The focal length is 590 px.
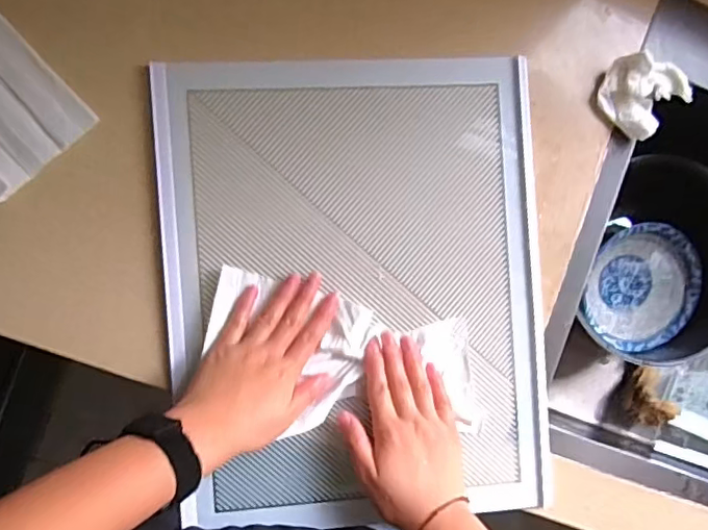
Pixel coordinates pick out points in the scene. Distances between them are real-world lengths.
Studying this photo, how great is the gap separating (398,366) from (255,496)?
167 millimetres

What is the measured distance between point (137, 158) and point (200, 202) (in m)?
0.062

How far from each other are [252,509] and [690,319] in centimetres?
57.4

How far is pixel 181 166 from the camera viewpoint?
516mm

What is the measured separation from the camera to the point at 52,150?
503 mm

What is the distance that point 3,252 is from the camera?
494mm

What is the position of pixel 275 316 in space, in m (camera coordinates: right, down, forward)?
(-0.066, 0.045, 0.499)

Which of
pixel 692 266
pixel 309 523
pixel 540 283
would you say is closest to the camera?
pixel 309 523

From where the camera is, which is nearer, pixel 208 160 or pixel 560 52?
pixel 208 160

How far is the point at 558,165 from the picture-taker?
0.558 metres

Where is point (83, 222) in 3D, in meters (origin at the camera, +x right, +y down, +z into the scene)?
(-0.228, -0.034, 0.505)

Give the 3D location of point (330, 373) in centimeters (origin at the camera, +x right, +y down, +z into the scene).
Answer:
(-2.0, 9.5, 50.6)

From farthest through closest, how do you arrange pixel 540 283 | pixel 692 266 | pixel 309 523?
pixel 692 266
pixel 540 283
pixel 309 523

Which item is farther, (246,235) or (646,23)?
(646,23)

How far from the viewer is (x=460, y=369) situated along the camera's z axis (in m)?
0.521

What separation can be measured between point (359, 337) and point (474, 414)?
12.5 cm

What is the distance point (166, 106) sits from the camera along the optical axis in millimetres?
518

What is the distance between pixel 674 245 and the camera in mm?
730

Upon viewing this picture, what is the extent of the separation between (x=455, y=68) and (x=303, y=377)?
313 millimetres

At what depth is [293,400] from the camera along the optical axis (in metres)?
0.478

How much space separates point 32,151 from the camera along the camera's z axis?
0.500 metres

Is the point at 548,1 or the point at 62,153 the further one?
the point at 548,1

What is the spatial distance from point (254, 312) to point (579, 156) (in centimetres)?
33.0
